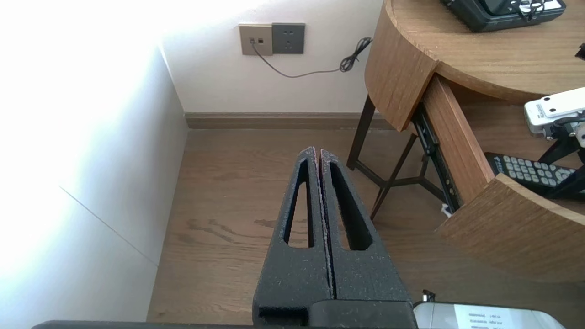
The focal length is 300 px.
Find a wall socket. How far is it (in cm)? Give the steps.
Location: (257, 32)
Opposite edges: (240, 39), (272, 39)
Apparent size = 272 - 240 = 32 px
Real size ~ 8.6 cm
Distance from the camera = focal length * real size / apparent size = 300 * 8.6 / 32 = 80.6 cm
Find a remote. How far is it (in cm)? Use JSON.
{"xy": [539, 176], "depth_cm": 40.9}
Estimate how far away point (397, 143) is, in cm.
106.9
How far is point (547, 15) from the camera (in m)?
0.458
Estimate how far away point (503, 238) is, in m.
0.349
